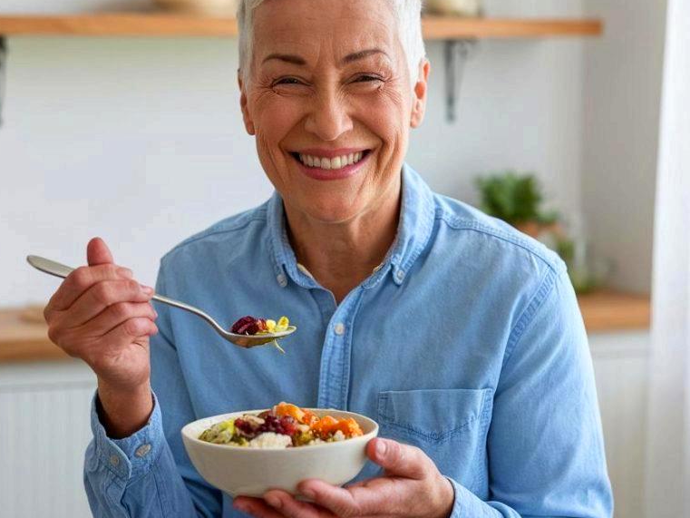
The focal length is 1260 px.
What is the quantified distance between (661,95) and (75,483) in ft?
5.57

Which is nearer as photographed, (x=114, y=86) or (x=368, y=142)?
(x=368, y=142)

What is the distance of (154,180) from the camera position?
323 centimetres

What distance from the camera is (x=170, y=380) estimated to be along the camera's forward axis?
163 cm

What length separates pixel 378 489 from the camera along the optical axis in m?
1.20

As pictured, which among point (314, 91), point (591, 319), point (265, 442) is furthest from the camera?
point (591, 319)

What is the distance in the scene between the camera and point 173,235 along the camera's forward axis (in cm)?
325

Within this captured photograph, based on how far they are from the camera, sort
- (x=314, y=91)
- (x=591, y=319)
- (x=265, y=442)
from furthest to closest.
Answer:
(x=591, y=319), (x=314, y=91), (x=265, y=442)

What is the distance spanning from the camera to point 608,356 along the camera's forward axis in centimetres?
303

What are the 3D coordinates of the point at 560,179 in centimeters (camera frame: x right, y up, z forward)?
(61, 23, 357)

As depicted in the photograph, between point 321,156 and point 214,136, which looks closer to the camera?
point 321,156

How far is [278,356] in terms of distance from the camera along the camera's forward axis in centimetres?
160

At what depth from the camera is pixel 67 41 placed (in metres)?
3.12

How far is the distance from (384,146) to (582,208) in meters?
2.18

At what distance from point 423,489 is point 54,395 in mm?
1603

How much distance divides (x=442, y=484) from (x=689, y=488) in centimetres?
154

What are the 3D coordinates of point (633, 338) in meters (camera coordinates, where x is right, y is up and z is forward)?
(0.70, -0.19, 3.06)

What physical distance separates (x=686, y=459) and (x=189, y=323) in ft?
4.71

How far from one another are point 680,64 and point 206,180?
4.02ft

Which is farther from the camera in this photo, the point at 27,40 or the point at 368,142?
the point at 27,40

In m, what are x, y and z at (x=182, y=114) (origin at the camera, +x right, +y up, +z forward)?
(-0.42, 0.37, 3.23)

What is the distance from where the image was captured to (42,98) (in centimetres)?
311

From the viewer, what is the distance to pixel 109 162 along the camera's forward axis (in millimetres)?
3182
